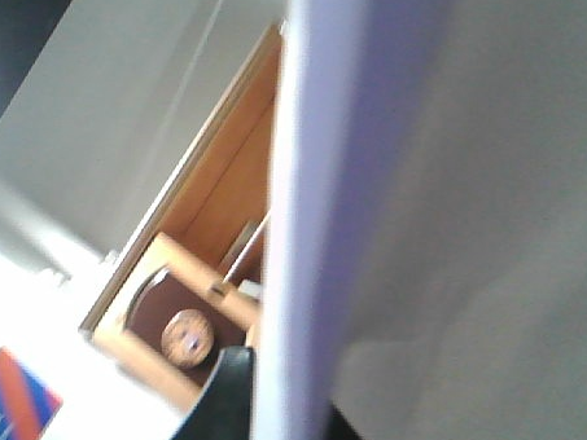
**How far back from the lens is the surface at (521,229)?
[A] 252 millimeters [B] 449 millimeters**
B

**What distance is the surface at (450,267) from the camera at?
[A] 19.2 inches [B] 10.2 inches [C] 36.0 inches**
A

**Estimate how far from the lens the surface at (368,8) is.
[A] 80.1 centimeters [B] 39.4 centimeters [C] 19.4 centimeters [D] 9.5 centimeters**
C

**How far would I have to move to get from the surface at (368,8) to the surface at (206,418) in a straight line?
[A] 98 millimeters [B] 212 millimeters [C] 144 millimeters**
C

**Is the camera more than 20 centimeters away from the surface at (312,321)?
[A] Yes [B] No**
B

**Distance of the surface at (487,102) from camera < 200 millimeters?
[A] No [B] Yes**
A

